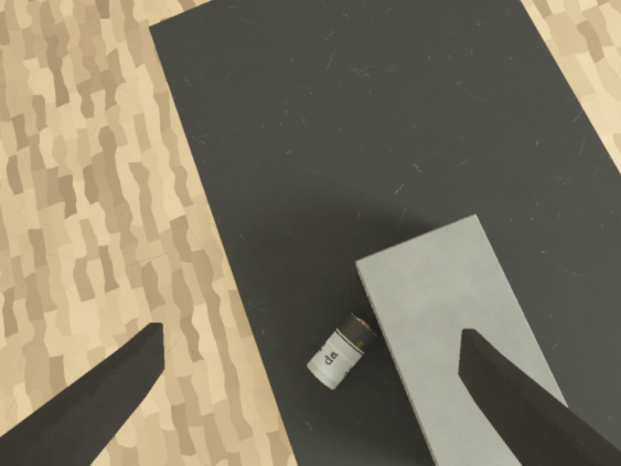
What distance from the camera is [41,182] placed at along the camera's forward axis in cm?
41.5

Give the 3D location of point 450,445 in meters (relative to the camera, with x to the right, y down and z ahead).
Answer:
(0.082, 0.124, 0.273)

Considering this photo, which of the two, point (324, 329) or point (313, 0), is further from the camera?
point (313, 0)

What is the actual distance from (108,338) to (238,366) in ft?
0.362

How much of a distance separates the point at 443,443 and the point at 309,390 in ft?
0.367

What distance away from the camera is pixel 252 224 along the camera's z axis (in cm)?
38.3

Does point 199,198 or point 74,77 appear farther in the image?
point 74,77

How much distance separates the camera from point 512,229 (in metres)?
0.355

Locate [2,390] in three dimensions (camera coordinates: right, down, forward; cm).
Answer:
(-24.9, 12.7, 38.4)

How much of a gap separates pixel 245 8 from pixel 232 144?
0.131 meters

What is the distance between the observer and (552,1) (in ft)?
1.263

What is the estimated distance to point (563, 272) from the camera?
1.132 ft

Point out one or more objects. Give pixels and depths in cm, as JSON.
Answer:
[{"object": "box", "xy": [427, 340], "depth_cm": 28.5}, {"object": "battery", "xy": [342, 351], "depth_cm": 33.0}]

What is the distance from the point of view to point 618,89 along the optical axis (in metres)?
0.365

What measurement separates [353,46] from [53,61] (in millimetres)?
280

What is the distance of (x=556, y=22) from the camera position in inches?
15.01

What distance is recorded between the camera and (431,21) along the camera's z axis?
15.57 inches
